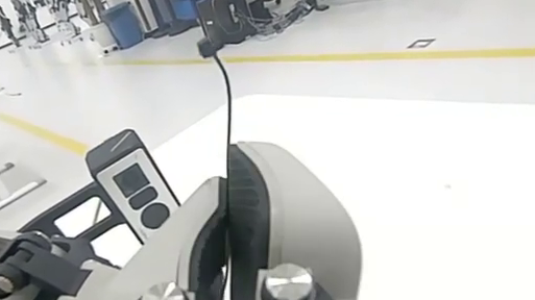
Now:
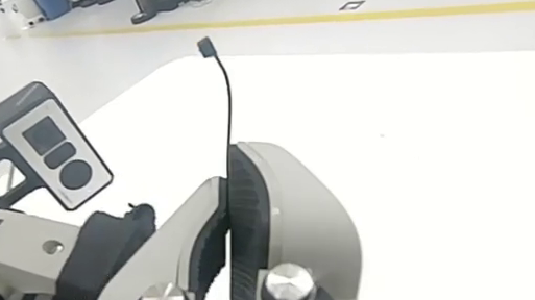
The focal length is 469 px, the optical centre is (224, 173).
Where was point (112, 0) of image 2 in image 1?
[182, 32]
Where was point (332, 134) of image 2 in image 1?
[395, 182]
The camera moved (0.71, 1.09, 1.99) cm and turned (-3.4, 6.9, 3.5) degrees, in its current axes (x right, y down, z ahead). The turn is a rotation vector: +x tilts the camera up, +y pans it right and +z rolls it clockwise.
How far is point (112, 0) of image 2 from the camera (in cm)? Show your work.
Same point in image 1: (182, 32)
Lens distortion: small
With the camera's turn undone = (182, 32) rotated by (3.4, -6.9, -3.5) degrees = (113, 3)
Parallax in y = 3 − 0 = 3 px, too small to triangulate
Estimated depth ≈ 483.2 cm
